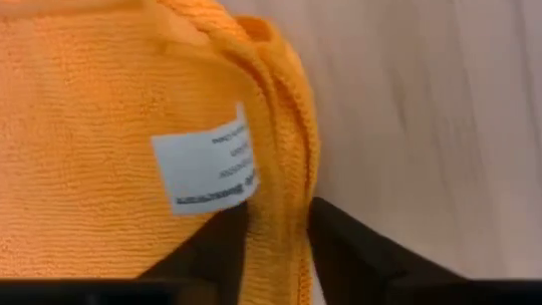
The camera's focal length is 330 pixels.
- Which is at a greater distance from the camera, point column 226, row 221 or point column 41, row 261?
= point column 41, row 261
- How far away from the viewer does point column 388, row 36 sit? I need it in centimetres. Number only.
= 9.0
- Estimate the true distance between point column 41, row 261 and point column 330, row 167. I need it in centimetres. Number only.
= 10.6
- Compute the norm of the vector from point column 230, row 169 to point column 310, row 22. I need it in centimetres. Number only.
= 4.7
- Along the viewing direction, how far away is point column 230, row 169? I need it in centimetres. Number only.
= 9.6
